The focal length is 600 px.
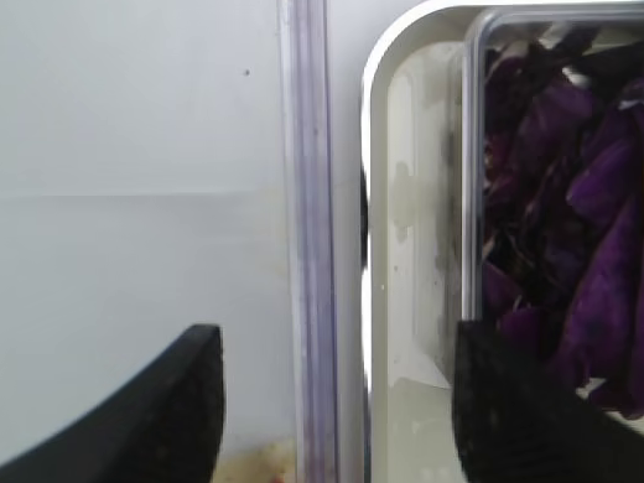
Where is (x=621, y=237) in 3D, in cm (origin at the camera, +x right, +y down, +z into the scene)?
(8.5, -0.1, 17.2)

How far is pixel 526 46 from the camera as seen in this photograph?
0.16 metres

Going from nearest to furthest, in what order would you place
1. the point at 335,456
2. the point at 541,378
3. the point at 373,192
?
1. the point at 541,378
2. the point at 373,192
3. the point at 335,456

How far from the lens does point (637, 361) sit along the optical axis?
0.18 m

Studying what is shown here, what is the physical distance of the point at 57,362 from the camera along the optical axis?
0.716 feet

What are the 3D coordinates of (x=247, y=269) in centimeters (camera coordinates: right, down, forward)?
(-2.6, 1.0, 21.1)

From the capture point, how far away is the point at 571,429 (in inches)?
3.06

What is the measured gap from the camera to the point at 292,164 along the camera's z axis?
20.3 cm

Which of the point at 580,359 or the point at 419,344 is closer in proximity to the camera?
the point at 580,359

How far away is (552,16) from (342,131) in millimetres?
73

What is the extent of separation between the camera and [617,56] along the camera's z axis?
0.18 m

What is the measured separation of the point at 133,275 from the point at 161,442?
0.14 m

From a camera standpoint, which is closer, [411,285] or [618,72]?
[618,72]

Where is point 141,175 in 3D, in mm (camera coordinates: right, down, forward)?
(-60, -22, 203)

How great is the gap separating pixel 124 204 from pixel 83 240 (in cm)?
1.9

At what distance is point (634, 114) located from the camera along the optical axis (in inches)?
6.59

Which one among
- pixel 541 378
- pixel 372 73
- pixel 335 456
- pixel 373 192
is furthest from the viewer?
pixel 335 456

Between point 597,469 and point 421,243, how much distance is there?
144mm

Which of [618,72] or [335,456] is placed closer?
[618,72]

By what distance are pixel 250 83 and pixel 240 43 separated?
0.01 metres

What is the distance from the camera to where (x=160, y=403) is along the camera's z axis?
8.7cm

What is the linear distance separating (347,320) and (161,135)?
3.51 inches

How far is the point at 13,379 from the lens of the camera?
219mm
